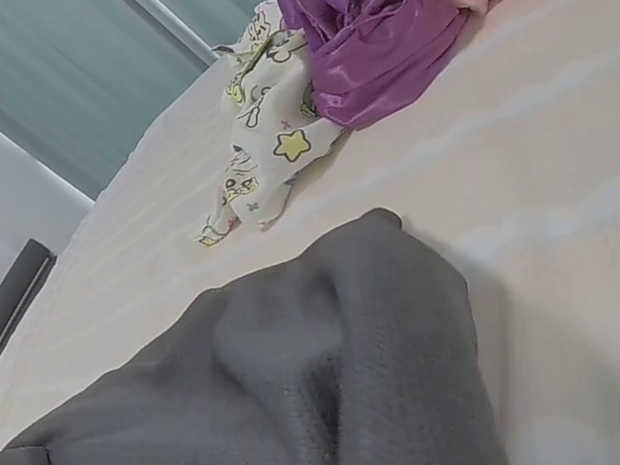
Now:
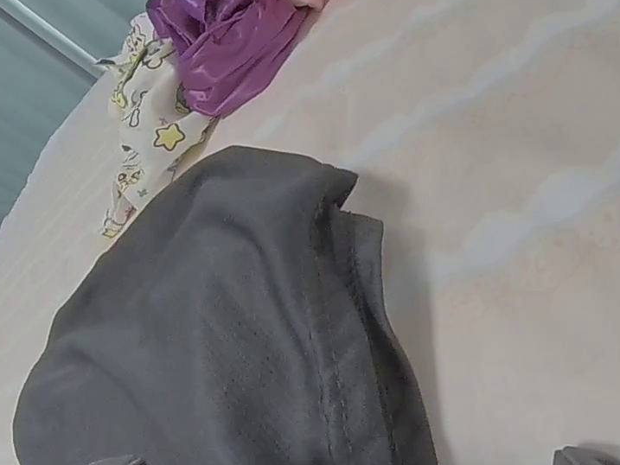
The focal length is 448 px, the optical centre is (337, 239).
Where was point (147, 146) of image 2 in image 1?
[265, 152]
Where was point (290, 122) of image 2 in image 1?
[461, 153]
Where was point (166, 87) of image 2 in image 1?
[292, 86]
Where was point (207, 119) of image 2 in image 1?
[339, 129]
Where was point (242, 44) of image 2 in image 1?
[393, 45]
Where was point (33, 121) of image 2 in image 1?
[141, 100]
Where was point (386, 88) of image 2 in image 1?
[602, 130]
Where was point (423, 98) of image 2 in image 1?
out of view
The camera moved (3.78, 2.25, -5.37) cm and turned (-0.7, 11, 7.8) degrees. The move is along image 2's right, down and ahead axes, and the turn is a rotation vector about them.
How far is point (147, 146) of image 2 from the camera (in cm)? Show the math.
Same point in image 1: (265, 152)
Lens distortion: too large to triangulate
Depth by eye ≈ 32.6 cm
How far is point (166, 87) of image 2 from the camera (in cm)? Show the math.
Same point in image 1: (292, 86)
Lens distortion: too large to triangulate
Depth by eye ≈ 35.5 cm
